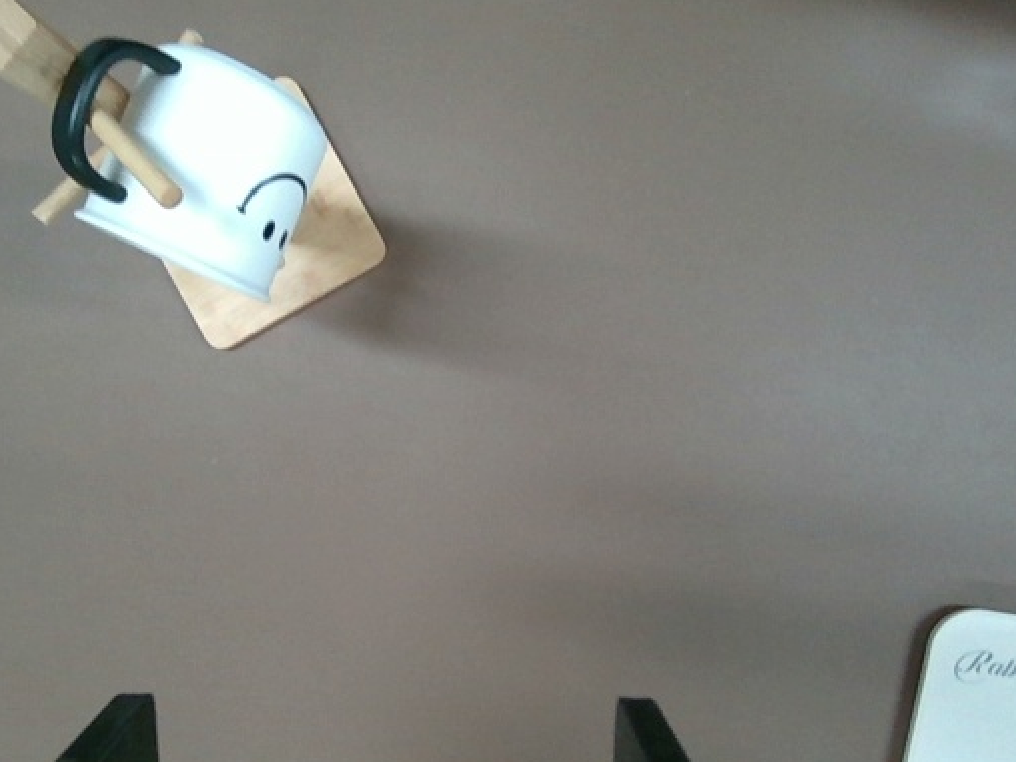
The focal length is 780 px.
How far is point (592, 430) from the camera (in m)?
0.61
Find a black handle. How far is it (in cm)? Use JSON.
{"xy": [93, 65], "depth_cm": 29.6}
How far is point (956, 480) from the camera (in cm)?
60.1
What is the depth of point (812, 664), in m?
0.62
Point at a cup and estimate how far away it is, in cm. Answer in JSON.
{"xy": [239, 145], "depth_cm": 33.0}
